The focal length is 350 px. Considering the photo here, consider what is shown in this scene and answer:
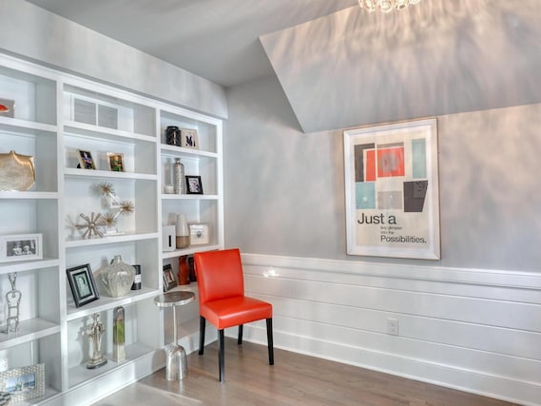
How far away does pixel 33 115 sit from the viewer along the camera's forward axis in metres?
2.35

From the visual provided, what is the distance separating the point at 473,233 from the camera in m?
2.40

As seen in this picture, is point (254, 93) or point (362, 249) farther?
point (254, 93)

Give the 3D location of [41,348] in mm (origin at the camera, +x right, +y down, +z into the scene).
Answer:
(-1527, 970, 2336)

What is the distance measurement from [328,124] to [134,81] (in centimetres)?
158

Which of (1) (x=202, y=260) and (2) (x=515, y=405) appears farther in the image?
(1) (x=202, y=260)

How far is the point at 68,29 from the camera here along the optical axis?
7.43 ft

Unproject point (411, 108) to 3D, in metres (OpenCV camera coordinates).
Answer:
(1.04, -0.69, 2.54)

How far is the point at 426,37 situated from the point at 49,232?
271cm

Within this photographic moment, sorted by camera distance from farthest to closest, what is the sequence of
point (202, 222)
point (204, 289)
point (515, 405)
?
point (202, 222), point (204, 289), point (515, 405)

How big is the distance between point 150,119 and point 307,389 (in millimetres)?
2422

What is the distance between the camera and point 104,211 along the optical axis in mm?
2794

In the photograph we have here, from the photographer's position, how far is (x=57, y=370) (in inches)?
88.0

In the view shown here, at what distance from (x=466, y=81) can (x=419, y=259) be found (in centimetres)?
126

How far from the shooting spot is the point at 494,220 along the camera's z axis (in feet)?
7.64

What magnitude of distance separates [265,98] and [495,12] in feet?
6.26

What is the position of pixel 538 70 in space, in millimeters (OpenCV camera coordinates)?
(1598, -788, 2050)

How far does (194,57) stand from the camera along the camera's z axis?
113 inches

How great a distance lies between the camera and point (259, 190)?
3.42 m

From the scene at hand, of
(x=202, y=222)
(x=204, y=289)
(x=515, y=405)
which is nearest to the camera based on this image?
(x=515, y=405)

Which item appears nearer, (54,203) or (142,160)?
(54,203)

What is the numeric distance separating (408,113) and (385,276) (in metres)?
1.25

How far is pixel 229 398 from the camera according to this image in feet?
7.77
